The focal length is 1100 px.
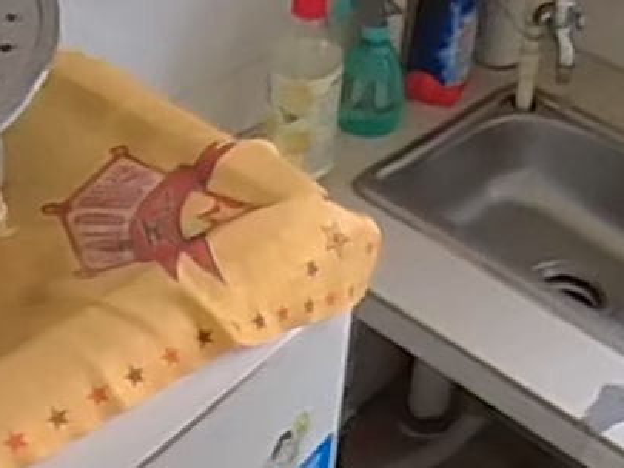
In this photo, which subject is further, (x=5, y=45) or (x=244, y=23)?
(x=244, y=23)

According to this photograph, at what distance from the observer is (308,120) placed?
119.2 cm

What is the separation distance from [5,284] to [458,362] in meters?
0.689

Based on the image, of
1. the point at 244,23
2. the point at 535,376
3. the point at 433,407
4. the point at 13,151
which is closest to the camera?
the point at 13,151

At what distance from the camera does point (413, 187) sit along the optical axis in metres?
1.305

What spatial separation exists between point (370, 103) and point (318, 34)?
7.01 inches

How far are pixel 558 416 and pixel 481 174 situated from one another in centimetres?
47.3

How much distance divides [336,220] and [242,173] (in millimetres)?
50

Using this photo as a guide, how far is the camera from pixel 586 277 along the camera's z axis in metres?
1.376

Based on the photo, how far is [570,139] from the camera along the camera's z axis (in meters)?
1.384

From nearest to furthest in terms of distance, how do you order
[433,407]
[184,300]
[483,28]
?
[184,300], [483,28], [433,407]

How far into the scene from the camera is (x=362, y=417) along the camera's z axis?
1.953 metres

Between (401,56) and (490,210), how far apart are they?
0.234m

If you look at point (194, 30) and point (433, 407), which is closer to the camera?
point (194, 30)

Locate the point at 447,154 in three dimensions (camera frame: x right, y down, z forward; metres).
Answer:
(0.174, -0.102, 1.425)

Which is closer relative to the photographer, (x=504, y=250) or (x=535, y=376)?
(x=535, y=376)

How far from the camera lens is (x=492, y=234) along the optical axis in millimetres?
1430

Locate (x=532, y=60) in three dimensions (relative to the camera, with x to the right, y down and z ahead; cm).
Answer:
(27.4, -21.5, 138.4)

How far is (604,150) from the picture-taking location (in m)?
1.368

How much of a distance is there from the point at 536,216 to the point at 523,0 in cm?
26.9

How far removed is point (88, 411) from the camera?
0.402 m

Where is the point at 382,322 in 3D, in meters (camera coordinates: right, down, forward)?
(0.073, 0.091, 1.129)

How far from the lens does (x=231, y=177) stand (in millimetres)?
519
